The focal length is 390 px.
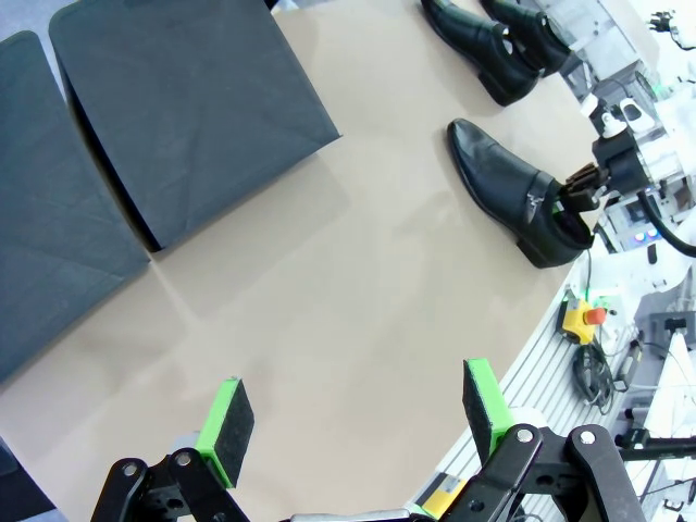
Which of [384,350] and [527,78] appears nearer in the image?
[384,350]

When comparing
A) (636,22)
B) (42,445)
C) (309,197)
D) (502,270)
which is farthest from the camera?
(636,22)

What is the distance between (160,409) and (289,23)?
509mm

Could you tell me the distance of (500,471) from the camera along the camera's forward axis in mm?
79

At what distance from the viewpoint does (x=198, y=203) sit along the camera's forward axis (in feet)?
1.04

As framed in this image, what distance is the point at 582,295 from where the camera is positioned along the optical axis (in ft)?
2.70

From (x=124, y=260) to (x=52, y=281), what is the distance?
6.4cm

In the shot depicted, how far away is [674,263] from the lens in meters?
0.64

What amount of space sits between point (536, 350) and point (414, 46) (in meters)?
0.62

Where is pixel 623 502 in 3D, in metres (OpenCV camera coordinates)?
(0.062, 0.053, 0.061)

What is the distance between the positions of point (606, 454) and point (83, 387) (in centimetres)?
38.4

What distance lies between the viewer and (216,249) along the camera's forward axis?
14.90 inches

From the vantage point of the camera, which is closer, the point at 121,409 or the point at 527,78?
the point at 121,409

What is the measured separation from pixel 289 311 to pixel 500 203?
33.2 centimetres

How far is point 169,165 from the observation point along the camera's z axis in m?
0.30

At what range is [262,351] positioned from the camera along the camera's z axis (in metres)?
0.38

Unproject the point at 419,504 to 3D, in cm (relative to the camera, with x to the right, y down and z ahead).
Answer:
(11.0, 37.4, 54.0)

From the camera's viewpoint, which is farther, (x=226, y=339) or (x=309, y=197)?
(x=309, y=197)

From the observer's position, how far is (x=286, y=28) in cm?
47.4

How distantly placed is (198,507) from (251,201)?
0.36 metres

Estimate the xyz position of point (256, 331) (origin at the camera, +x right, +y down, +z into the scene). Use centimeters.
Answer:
(-9.2, 6.3, 37.9)

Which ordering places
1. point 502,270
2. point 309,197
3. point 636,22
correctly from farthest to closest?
point 636,22 > point 502,270 > point 309,197

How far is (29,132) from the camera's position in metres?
0.23
